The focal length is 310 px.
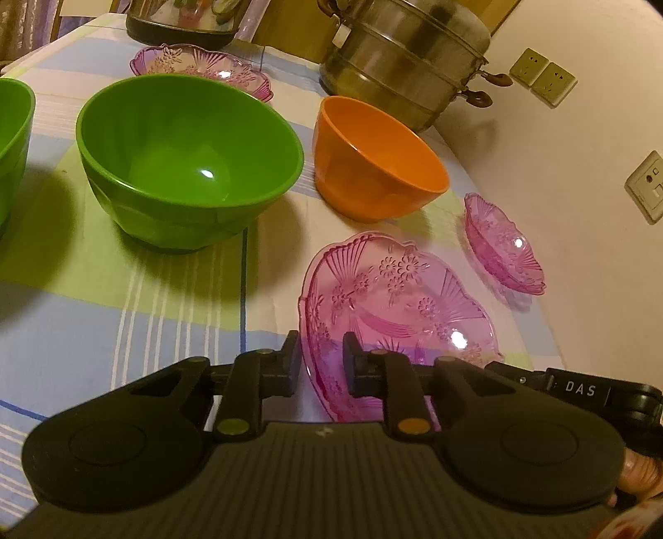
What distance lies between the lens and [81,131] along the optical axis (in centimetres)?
11.4

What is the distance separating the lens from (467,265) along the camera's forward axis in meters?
0.362

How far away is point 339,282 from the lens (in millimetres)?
216

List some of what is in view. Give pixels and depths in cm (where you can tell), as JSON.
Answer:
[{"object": "orange bowl", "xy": [373, 162]}, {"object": "green bowl", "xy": [187, 166], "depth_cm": 21.9}]

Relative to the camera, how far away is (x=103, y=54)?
284 millimetres

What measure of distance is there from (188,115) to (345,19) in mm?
391

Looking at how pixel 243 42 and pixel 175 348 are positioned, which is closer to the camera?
pixel 175 348

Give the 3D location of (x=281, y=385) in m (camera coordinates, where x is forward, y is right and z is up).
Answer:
(0.094, -0.014, -0.039)

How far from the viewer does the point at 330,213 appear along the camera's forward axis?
29.4 centimetres

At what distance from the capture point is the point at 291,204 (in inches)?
10.86

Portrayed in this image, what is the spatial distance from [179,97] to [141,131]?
40 millimetres

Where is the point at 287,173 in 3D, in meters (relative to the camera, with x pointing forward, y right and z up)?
(0.184, -0.022, 0.055)

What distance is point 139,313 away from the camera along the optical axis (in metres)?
0.157

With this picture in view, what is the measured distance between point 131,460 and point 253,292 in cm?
16.4

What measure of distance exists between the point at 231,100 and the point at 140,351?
19.0 centimetres

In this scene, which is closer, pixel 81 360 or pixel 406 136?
pixel 81 360

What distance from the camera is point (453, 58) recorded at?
38.7 centimetres

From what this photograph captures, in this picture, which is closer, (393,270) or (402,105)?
(393,270)
